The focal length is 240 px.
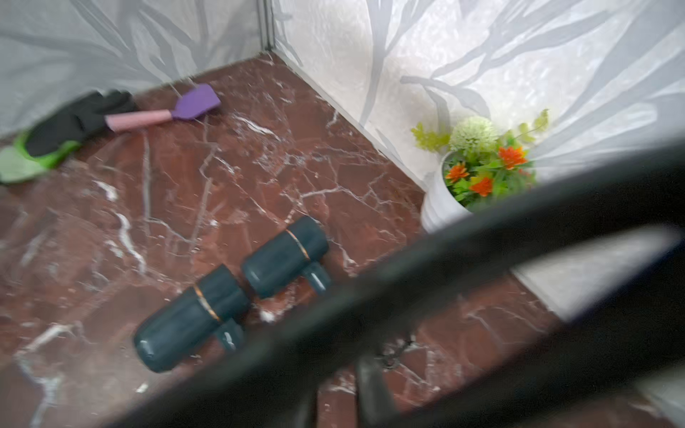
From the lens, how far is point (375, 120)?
0.56 meters

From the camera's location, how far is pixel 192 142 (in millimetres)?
481

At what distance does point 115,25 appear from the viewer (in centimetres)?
49.4

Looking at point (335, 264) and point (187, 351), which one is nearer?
point (187, 351)

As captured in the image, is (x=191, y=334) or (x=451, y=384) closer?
(x=191, y=334)

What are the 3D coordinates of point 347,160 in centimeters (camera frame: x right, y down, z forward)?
(2.7, -10.9, 51.0)

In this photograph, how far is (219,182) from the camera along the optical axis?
444mm

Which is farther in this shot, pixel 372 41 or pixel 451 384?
pixel 372 41

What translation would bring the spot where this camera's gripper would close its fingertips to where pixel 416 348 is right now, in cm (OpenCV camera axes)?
(11.8, 13.0, 25.5)

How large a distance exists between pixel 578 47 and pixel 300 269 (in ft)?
1.36

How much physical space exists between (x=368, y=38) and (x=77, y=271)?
60.2 cm

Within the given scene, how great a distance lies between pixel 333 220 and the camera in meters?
0.43

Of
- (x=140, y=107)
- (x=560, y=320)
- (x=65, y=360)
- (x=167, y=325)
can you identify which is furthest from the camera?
(x=140, y=107)

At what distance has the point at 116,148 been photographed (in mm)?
451

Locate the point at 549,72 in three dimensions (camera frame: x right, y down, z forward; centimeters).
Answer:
(26.8, -16.7, 29.9)

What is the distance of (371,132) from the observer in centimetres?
55.5

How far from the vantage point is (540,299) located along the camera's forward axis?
41.1cm

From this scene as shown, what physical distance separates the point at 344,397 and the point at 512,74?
1.514 ft

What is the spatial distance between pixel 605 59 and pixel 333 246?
392mm

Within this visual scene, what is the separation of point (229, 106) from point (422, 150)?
1.428 feet

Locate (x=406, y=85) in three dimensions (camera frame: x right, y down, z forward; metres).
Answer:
(0.136, -0.229, 0.454)

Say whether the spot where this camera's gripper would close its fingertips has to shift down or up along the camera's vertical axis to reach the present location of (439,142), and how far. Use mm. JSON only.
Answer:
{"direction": "up", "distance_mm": 167}

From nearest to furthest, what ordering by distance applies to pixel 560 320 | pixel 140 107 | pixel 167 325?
pixel 167 325 < pixel 560 320 < pixel 140 107

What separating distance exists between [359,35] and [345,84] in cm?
10.6

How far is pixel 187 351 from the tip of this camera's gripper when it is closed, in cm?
27.1

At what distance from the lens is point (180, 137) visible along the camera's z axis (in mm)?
484

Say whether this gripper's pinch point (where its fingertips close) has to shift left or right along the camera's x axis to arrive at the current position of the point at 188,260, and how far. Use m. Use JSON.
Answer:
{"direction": "left", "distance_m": 0.226}
